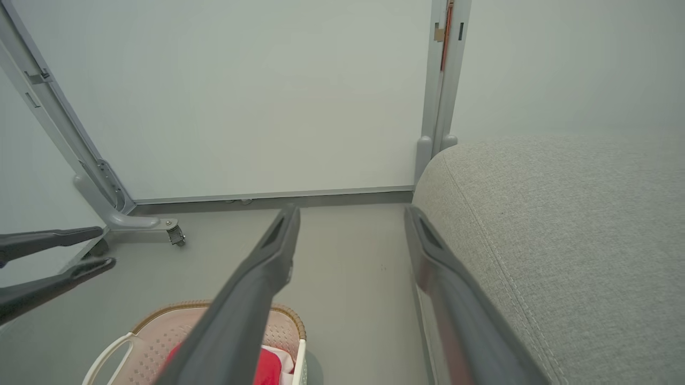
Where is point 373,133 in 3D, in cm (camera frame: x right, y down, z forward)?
(8.6, -15.7, 71.4)

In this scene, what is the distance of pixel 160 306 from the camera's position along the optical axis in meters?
0.619

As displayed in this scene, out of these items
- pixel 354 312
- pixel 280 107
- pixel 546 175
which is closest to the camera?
pixel 546 175

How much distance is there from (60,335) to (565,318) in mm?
955

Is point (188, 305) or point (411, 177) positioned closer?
point (188, 305)

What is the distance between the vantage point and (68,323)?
604 millimetres

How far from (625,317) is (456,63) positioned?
590 millimetres

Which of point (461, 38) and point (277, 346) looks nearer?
point (277, 346)

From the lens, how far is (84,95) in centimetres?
67.0

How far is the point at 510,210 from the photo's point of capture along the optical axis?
293 millimetres

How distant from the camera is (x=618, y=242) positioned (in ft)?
0.737

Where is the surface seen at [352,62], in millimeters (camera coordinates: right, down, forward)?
(26, -303, 617)

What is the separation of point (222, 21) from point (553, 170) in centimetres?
68.6

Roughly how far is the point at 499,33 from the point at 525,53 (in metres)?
0.084

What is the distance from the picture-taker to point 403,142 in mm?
727

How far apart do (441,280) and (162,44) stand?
785mm

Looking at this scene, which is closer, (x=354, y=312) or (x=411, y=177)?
(x=354, y=312)

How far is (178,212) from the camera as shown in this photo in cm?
92.0

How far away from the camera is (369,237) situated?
73.9 centimetres

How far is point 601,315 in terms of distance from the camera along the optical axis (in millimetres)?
186

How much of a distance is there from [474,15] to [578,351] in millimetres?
635

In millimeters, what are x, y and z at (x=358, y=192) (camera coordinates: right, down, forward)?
(51, 4, 827)

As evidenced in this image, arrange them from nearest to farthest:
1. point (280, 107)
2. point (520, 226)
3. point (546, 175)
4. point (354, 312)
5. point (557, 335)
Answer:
point (557, 335)
point (520, 226)
point (546, 175)
point (354, 312)
point (280, 107)
